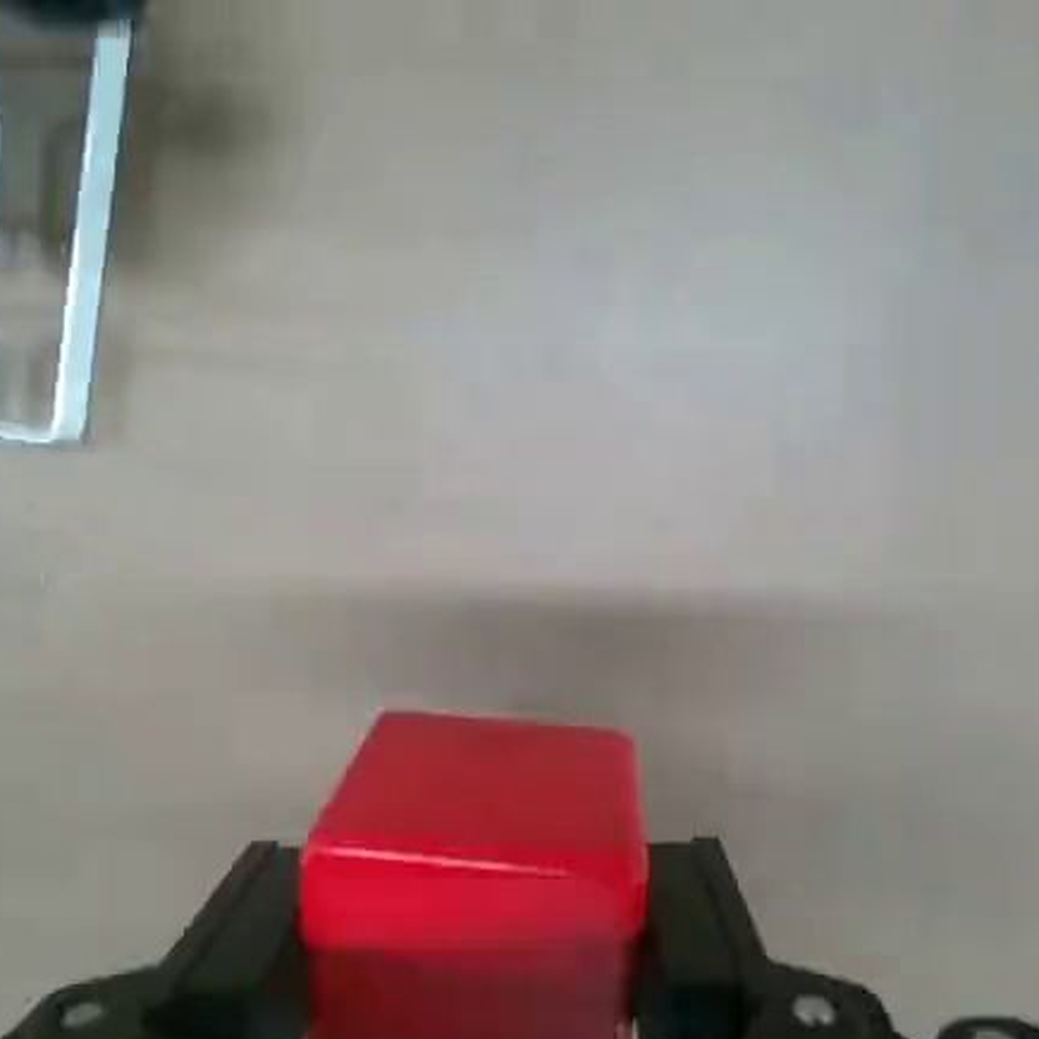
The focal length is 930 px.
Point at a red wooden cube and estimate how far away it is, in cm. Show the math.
Position in the image: (471, 896)
Endpoints: (299, 908), (637, 940)
Apparent size = √((637 − 299)² + (940 − 908)²) = 340 px
Actual size ≈ 4.4 cm
Depth = focal length × actual size / apparent size = 930 × 4.4 / 340 = 12.0 cm
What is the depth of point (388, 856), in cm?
11.7
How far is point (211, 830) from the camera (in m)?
0.290
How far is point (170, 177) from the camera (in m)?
0.270
